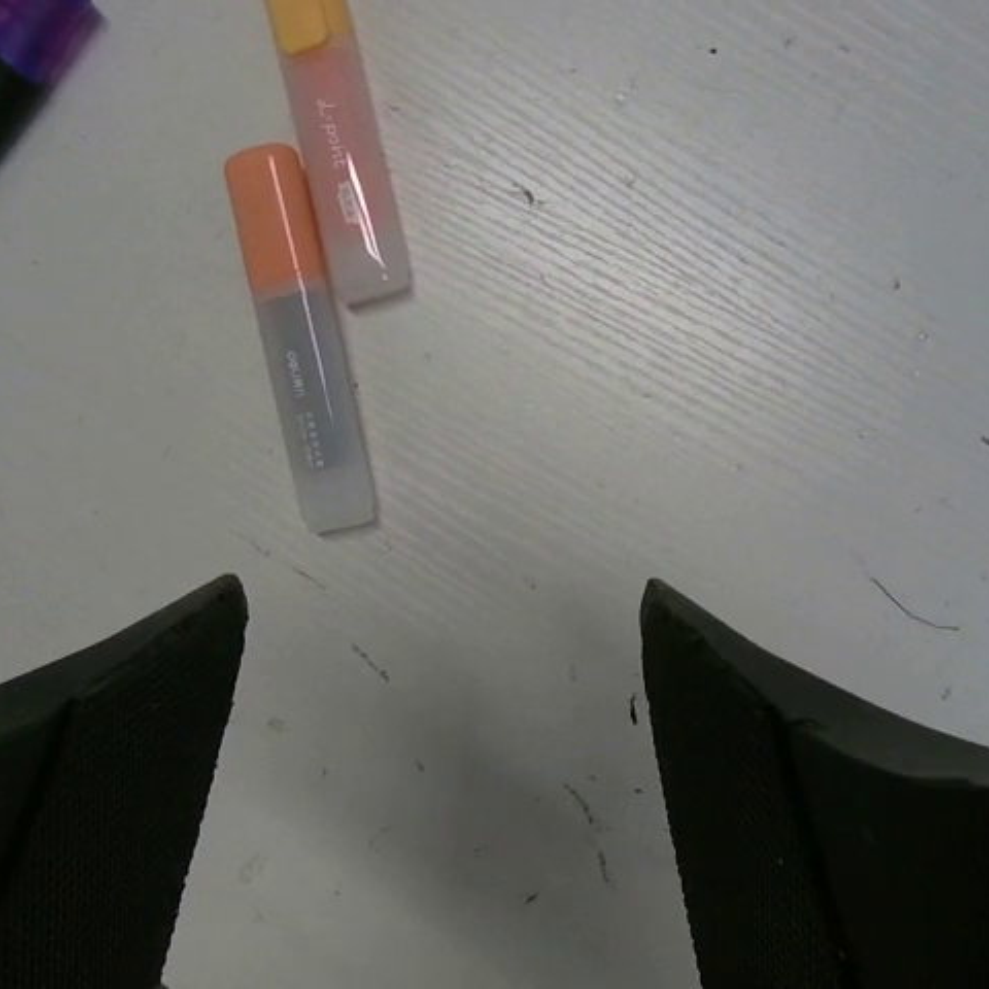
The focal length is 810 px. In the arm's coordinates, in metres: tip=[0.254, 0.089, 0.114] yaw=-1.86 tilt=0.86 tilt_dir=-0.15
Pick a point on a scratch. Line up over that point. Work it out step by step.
Scratch: at (893, 598)
Where the gripper would land: (508, 546)
Offset right in the picture: about 0.113 m
Offset up in the picture: about -0.012 m
Picture right, in the arm's axes = (cos(yaw), sin(yaw)) = (cos(-1.86), sin(-1.86)) = (-0.285, -0.958)
Picture up, in the arm's axes = (-sin(yaw), cos(yaw)) = (0.958, -0.285)
Move = offset right * picture right + offset up * picture up = 0.113 * (-0.285, -0.958) + (-0.012) * (0.958, -0.285) = (-0.044, -0.105) m
Target = tip + move = (0.254, 0.089) + (-0.044, -0.105) = (0.210, -0.016) m
Distance to move = sqrt((-0.044)^2 + (-0.105)^2) = 0.114 m
Already lined up (within 0.02 m)? 0.114 >= 0.02, so no
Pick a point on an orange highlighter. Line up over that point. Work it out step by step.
Orange highlighter: at (357, 211)
Where the gripper would land: (508, 546)
Offset right in the picture: about -0.045 m
Offset up in the picture: about 0.100 m
Picture right, in the arm's axes = (cos(yaw), sin(yaw)) = (cos(-1.86), sin(-1.86)) = (-0.285, -0.958)
Picture up, in the arm's axes = (-sin(yaw), cos(yaw)) = (0.958, -0.285)
Move = offset right * picture right + offset up * picture up = -0.045 * (-0.285, -0.958) + 0.100 * (0.958, -0.285) = (0.109, 0.015) m
Target = tip + move = (0.254, 0.089) + (0.109, 0.015) = (0.363, 0.104) m
Distance to move = sqrt(0.109^2 + 0.015^2) = 0.110 m
Already lined up (within 0.02 m)? 0.110 >= 0.02, so no
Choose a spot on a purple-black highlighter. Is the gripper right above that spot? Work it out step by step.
Purple-black highlighter: at (9, 60)
Where the gripper would land: (508, 546)
Offset right in the picture: about -0.158 m
Offset up in the picture: about 0.152 m
Picture right, in the arm's axes = (cos(yaw), sin(yaw)) = (cos(-1.86), sin(-1.86)) = (-0.285, -0.958)
Picture up, in the arm's axes = (-sin(yaw), cos(yaw)) = (0.958, -0.285)
Move = offset right * picture right + offset up * picture up = -0.158 * (-0.285, -0.958) + 0.152 * (0.958, -0.285) = (0.191, 0.108) m
Target = tip + move = (0.254, 0.089) + (0.191, 0.108) = (0.445, 0.197) m
Distance to move = sqrt(0.191^2 + 0.108^2) = 0.219 m
Lined up (within 0.02 m)? 0.219 >= 0.02, so no
